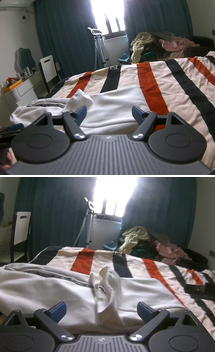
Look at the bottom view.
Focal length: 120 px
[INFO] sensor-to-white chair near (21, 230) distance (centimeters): 102.0
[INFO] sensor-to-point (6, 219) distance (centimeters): 116.6
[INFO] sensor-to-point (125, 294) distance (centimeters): 36.5
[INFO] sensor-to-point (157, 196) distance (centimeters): 157.3
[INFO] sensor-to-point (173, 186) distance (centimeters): 151.5
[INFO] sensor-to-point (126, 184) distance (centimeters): 156.8
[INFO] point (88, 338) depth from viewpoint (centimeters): 5.7
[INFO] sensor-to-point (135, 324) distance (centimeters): 24.5
